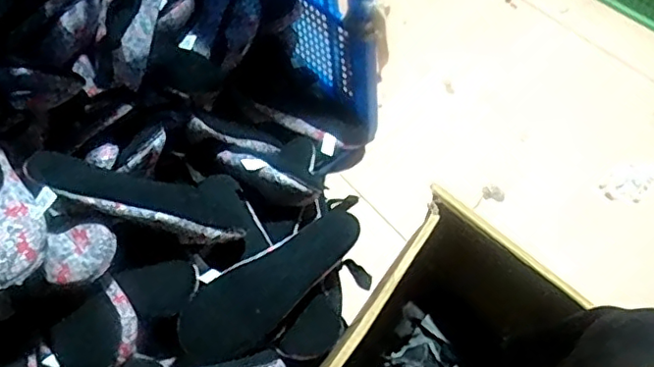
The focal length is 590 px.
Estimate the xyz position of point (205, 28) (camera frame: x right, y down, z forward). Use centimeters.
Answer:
(-20.0, -25.5, 96.7)

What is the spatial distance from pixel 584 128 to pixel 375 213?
0.412 meters

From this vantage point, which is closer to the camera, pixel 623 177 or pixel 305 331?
pixel 305 331

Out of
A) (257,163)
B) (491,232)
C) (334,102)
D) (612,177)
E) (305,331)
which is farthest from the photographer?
(334,102)

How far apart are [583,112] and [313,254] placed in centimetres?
65.0

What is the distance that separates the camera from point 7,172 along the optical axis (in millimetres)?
649

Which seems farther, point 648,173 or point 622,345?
point 648,173

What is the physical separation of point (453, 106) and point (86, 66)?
26.12 inches

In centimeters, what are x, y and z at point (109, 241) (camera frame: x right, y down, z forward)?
(-25.1, 6.7, 67.8)

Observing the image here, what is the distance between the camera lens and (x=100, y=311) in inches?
26.38

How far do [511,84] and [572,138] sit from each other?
0.630 ft

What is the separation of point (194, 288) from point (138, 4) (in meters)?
0.458

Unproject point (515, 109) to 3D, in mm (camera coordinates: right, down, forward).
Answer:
(351, -138, 1097)

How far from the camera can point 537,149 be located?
1.056 m

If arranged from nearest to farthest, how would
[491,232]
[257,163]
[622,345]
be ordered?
1. [622,345]
2. [491,232]
3. [257,163]

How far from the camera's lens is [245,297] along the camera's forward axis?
0.701 metres

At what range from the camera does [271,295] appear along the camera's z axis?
70.6cm

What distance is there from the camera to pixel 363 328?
0.618 m

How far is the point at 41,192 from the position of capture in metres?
0.650

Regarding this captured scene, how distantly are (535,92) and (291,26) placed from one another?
49.6cm

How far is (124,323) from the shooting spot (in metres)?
0.662

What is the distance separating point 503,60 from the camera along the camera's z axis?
1244 millimetres
